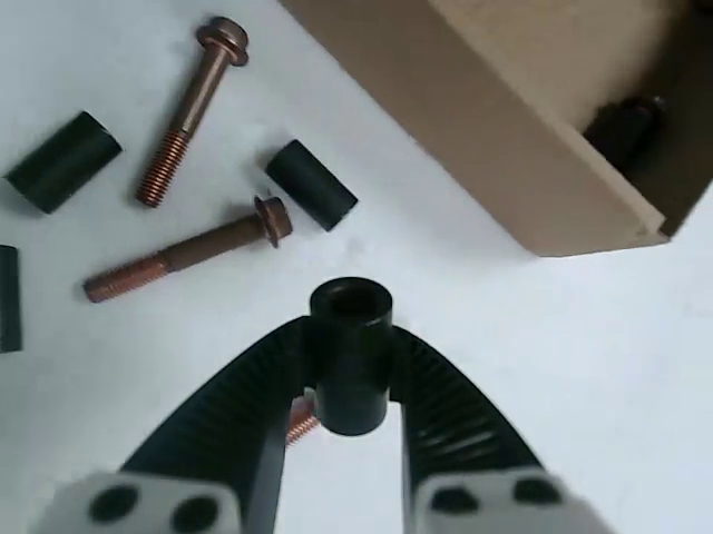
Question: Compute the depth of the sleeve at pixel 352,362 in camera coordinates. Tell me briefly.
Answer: Somewhere near 11.4 centimeters.

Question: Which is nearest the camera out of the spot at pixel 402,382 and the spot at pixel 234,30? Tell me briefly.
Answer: Should be the spot at pixel 402,382.

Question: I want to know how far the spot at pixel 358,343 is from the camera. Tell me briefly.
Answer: About 11.2 centimeters.

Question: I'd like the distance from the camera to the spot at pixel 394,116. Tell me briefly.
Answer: Its depth is about 21.2 centimeters.

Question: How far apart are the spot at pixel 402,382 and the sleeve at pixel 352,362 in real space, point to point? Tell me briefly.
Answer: About 1.2 centimeters apart.

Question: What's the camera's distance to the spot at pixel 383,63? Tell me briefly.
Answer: Its depth is about 18.9 centimeters.

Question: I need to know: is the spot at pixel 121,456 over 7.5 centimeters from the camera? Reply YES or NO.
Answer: YES

